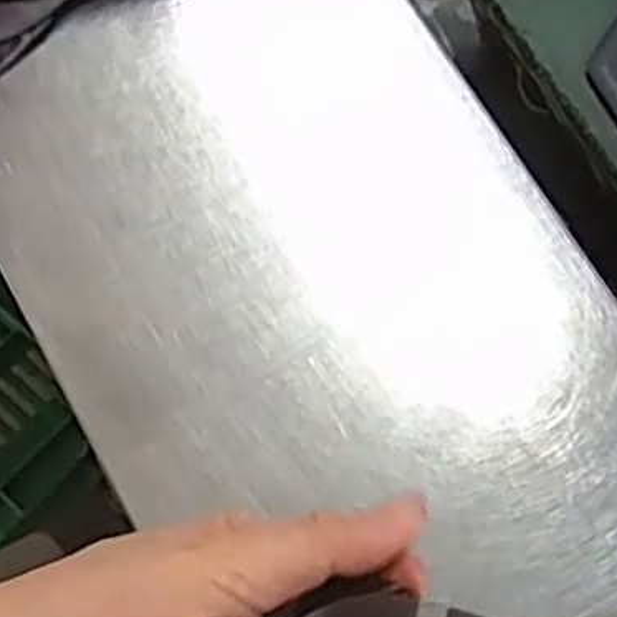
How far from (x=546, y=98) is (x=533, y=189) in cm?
6.1

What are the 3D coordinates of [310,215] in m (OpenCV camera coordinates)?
(0.001, -0.036, 0.404)

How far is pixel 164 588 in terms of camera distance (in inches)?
10.54

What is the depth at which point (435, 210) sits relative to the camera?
0.400m

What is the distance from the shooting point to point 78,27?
0.444m

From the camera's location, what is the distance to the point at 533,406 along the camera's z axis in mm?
368

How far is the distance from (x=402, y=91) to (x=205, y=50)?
8.3 centimetres

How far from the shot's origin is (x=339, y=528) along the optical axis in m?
0.282

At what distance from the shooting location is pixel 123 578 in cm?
27.0

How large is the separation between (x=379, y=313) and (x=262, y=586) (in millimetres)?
141

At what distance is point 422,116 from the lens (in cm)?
41.8

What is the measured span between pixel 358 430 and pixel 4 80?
8.12 inches

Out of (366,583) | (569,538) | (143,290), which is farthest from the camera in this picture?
(143,290)

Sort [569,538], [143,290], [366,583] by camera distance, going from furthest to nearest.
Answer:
1. [143,290]
2. [569,538]
3. [366,583]

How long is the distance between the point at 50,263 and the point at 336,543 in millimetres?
186

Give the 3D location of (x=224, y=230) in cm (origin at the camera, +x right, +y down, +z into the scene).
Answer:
(-3.2, -3.0, 40.5)

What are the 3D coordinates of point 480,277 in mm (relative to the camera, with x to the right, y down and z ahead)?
(66, -12, 388)

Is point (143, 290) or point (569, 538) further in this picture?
point (143, 290)

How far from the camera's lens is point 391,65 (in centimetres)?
42.9

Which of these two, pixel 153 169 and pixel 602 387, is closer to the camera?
pixel 602 387

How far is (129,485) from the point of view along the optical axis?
0.374m

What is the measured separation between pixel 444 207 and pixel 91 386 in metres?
0.150
